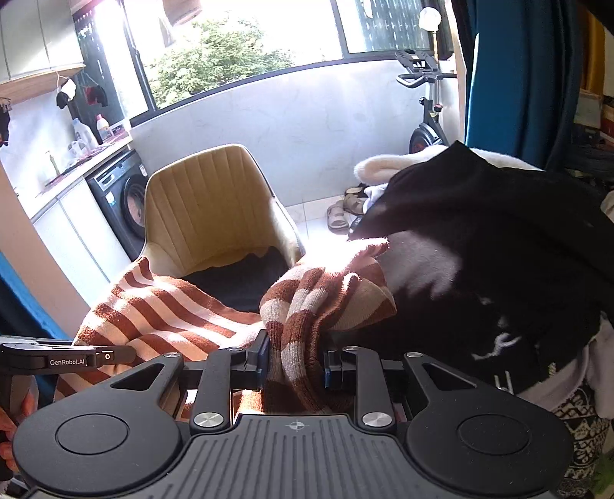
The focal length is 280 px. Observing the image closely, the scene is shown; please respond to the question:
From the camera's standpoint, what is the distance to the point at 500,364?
21.2cm

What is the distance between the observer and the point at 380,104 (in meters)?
1.778

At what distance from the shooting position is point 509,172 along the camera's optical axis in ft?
0.844

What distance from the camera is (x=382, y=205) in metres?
0.338

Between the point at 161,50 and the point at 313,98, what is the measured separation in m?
1.203

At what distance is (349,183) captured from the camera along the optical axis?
217.2cm

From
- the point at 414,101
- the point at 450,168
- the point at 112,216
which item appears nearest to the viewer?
the point at 450,168

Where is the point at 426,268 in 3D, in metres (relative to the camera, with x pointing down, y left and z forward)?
(0.001, -0.136, 0.272)

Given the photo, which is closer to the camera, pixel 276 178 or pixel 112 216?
pixel 112 216

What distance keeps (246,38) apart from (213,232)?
1.547 m

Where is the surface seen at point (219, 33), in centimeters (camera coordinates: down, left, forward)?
(-164.0, 52.2, 146.3)

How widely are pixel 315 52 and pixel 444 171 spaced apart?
1.943m

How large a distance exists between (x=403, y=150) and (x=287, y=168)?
925 millimetres

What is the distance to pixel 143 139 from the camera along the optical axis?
5.954 feet

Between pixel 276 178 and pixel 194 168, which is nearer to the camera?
pixel 194 168

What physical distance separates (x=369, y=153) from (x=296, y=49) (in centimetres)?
97.0

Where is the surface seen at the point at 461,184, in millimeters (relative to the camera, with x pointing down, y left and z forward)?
(-91, -186, 269)

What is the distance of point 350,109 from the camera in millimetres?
1813

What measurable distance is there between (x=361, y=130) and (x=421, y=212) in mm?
1914

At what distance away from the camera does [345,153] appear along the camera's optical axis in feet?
6.640

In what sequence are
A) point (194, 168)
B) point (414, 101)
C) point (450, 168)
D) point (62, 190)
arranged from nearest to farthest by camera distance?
point (450, 168), point (194, 168), point (62, 190), point (414, 101)

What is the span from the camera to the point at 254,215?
3.263 ft

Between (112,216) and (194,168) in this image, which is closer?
(194,168)
